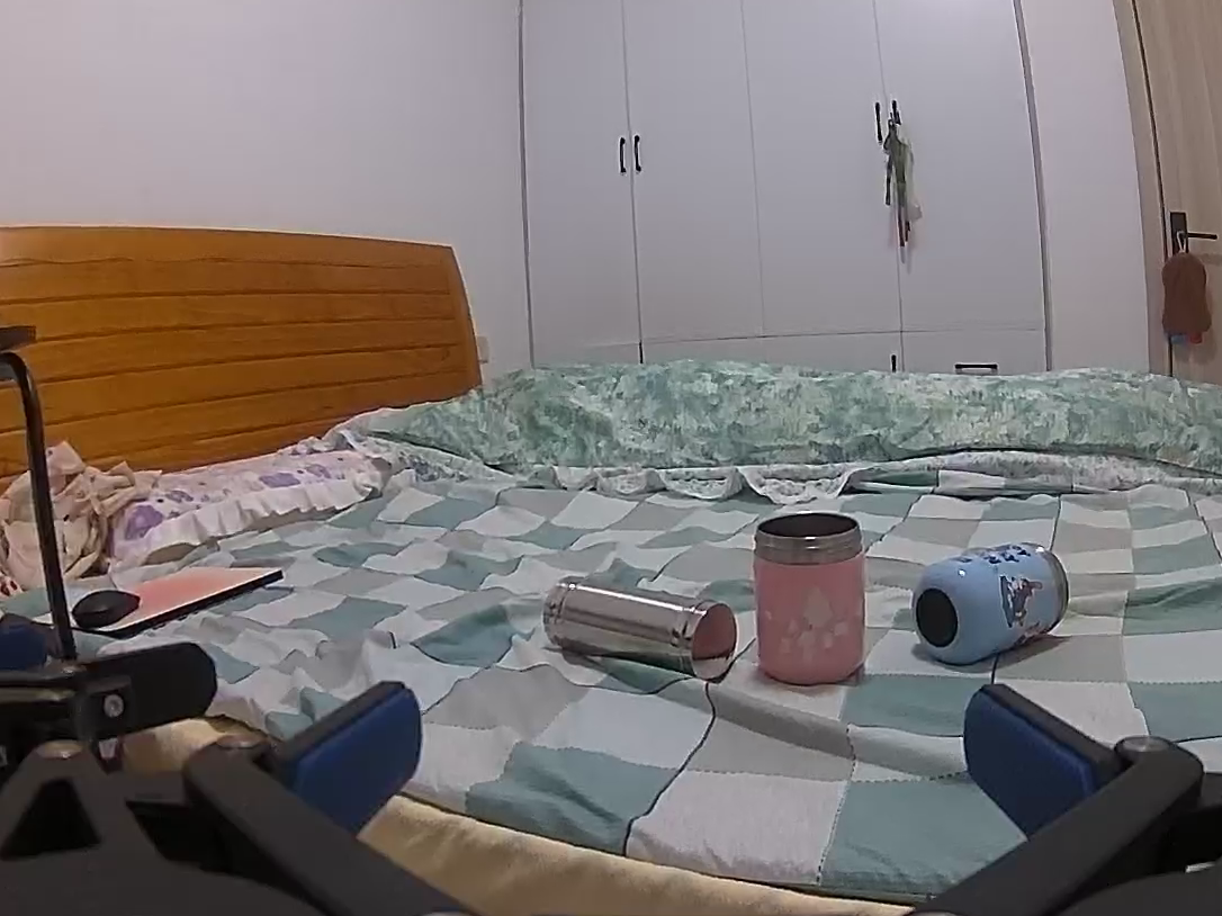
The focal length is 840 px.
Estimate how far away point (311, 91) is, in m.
1.845
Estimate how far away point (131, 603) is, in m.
0.751
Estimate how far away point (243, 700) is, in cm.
53.7
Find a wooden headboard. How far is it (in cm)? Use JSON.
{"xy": [183, 348], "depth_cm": 147.6}
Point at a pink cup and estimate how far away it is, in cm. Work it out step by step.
Position in the image: (808, 556)
Edge pixels: (756, 601), (864, 596)
Size in pixels = sqrt((864 - 756)^2 + (601 - 596)^2) = 108 px
True size: about 7.6 cm
Depth = focal length * true size / size in pixels = 840 * 7.6 / 108 = 59.1 cm
